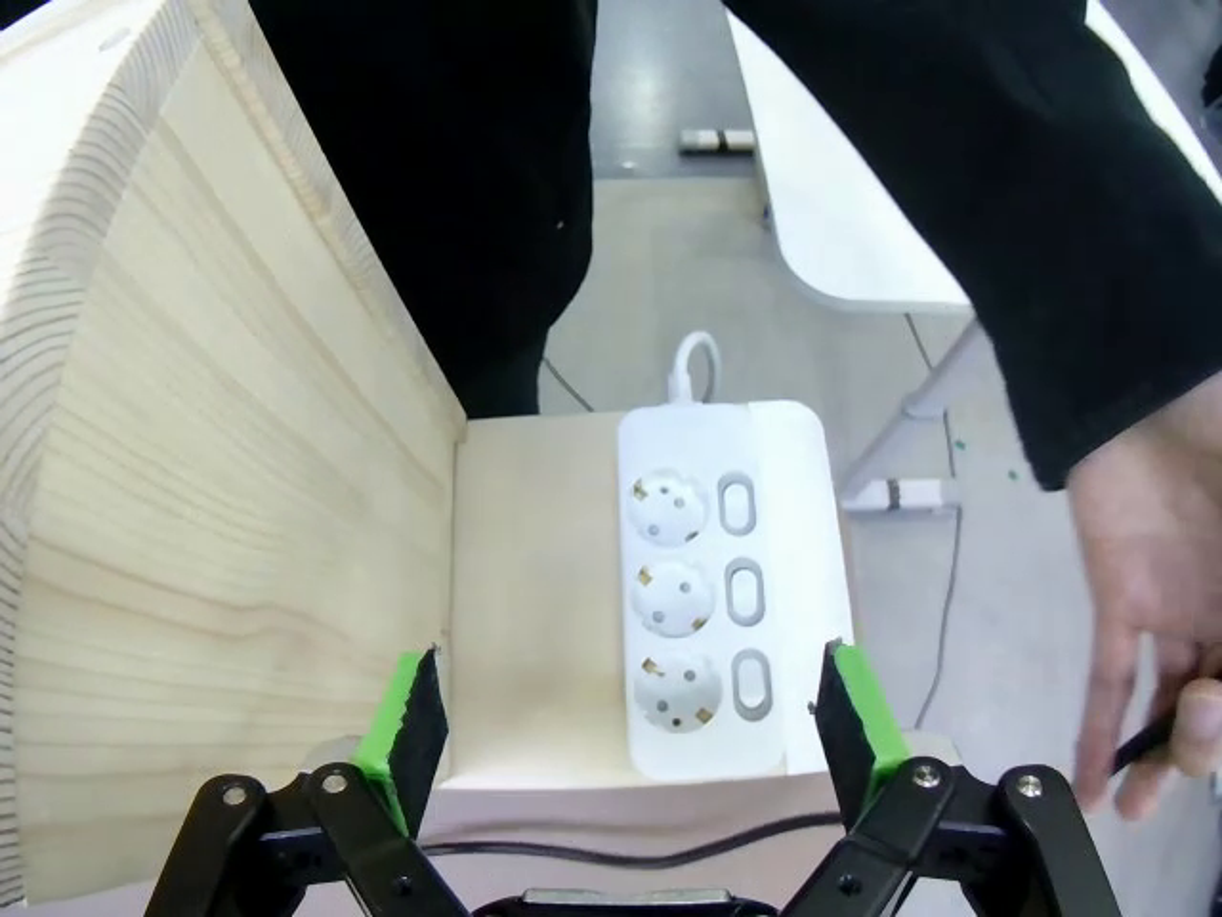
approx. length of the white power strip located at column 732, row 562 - 17.4 centimetres
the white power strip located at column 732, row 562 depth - 30.8 centimetres
